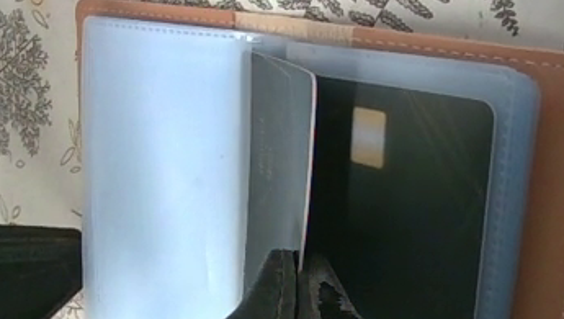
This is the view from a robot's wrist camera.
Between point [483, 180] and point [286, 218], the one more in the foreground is point [483, 180].
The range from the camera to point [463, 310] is 13.9 centimeters.
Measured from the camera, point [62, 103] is 23.3 centimeters away.
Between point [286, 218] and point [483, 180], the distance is 4.9 centimeters.
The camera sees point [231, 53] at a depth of 17.3 centimeters.
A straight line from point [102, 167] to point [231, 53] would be 5.8 centimeters long.
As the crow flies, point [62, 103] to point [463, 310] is 15.0 centimeters.
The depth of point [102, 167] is 20.5 centimeters.
